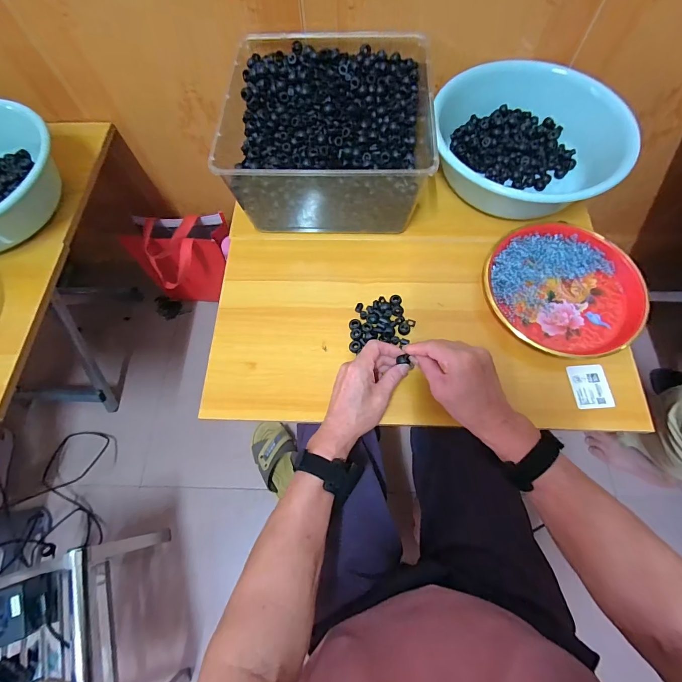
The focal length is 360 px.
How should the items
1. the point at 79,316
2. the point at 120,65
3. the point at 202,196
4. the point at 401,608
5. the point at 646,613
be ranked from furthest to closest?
the point at 79,316, the point at 202,196, the point at 120,65, the point at 401,608, the point at 646,613

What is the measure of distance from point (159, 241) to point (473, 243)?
0.698 metres

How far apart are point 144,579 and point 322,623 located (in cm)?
61.9

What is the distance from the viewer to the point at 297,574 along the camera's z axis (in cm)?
33.9

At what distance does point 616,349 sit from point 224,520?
900 millimetres

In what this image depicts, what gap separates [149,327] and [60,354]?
235mm

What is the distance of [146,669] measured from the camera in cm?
73.9

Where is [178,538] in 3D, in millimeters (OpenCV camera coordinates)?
(-396, 482, 869)

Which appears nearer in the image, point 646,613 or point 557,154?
point 646,613

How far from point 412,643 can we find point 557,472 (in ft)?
0.696

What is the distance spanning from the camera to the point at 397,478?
906 millimetres

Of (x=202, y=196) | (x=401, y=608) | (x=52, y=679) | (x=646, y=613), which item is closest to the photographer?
(x=646, y=613)

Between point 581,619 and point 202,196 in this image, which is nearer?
point 581,619

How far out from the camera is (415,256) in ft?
2.008

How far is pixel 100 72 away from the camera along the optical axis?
2.126ft

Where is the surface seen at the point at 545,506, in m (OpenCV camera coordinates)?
(0.206, 0.167, 0.359)

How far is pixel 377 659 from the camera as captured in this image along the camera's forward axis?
31.0 centimetres

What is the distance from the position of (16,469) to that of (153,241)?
2.287 ft

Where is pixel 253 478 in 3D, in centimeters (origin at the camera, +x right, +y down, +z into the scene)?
(-23.1, 36.2, 93.9)

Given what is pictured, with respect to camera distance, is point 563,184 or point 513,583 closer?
point 513,583

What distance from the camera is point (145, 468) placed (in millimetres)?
929

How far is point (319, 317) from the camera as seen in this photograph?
1.736 ft

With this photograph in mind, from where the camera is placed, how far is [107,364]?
1045 mm
